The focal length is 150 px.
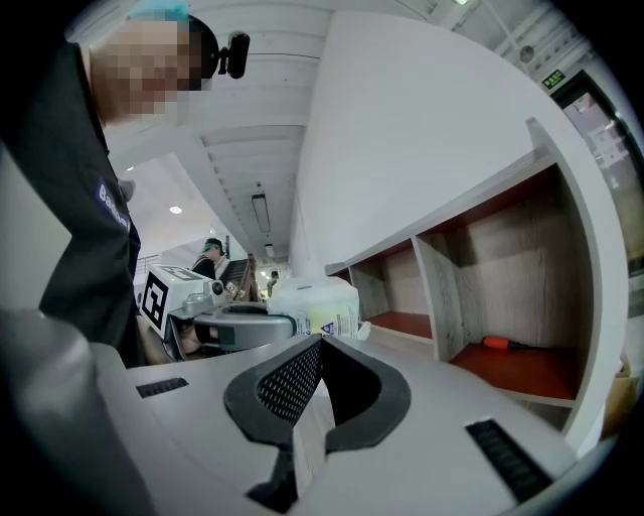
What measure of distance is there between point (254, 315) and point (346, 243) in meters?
0.76

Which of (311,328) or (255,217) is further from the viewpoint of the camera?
(255,217)

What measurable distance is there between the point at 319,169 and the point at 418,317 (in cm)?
116.1

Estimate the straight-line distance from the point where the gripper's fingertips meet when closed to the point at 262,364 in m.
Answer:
0.05

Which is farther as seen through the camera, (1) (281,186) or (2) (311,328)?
(1) (281,186)

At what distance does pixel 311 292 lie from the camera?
0.15 meters

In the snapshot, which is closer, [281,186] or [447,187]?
[447,187]

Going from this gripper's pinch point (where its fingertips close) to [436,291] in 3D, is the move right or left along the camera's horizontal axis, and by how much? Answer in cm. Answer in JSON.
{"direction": "right", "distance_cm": 21.7}

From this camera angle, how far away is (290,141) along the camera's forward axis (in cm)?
147.5

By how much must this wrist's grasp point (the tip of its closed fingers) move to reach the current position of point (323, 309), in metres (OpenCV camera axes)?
(0.007, -0.003, 0.034)

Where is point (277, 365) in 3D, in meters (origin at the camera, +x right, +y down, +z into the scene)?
(-0.022, 0.052, 0.063)

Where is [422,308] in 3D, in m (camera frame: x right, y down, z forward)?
(0.294, 0.154, 0.393)

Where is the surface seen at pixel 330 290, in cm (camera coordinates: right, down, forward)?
(0.7, 3.3, 14.7)

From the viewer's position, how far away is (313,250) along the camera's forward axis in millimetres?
1595

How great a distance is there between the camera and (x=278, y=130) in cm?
131.3

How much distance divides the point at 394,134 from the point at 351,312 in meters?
0.55

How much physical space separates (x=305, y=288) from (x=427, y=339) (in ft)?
0.90

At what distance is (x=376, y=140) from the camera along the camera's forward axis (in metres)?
0.47

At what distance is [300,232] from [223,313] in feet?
6.83

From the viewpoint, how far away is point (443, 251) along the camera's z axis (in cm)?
26.8

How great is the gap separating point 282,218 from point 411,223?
9.097 ft

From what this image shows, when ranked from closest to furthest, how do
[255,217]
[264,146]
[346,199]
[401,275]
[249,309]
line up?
[249,309]
[401,275]
[346,199]
[264,146]
[255,217]

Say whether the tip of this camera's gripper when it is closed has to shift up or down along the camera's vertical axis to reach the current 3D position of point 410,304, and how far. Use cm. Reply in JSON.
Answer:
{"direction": "down", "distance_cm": 10.1}

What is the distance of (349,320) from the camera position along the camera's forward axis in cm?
14.3

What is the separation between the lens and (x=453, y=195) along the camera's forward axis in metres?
0.27

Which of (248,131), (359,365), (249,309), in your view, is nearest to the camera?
(359,365)

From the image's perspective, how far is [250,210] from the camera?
2454 millimetres
